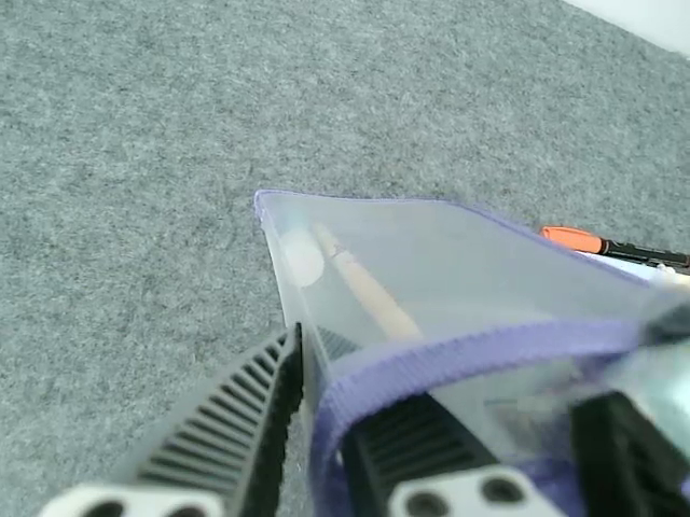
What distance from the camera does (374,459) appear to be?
0.283ft

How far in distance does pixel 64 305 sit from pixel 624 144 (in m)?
0.39

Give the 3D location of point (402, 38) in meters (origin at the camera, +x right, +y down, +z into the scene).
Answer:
(0.043, -0.160, 0.352)

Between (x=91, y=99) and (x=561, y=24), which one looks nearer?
(x=91, y=99)

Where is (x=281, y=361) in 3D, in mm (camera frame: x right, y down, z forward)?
(-15, 25, 118)

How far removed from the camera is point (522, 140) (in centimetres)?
34.8

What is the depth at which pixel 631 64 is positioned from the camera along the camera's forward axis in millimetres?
398

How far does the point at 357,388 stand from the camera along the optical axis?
96 mm

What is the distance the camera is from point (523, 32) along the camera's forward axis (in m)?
0.38

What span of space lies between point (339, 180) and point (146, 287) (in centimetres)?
13.0

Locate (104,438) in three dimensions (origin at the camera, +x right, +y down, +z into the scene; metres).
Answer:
(-0.115, 0.086, 0.235)

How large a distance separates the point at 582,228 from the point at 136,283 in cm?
28.8

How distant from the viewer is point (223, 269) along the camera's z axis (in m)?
0.27

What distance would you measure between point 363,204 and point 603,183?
0.19 metres

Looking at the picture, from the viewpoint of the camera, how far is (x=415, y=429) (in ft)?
0.31

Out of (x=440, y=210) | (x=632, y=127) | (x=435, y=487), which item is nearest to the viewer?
(x=435, y=487)

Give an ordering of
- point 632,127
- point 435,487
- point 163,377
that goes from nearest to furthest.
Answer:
point 435,487
point 163,377
point 632,127

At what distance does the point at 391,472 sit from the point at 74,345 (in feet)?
0.71

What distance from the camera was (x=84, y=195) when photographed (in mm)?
268

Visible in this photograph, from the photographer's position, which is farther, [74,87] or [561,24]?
[561,24]

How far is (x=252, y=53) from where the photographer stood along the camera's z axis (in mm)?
320

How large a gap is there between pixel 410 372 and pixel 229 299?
0.19 meters

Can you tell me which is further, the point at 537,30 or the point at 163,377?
the point at 537,30
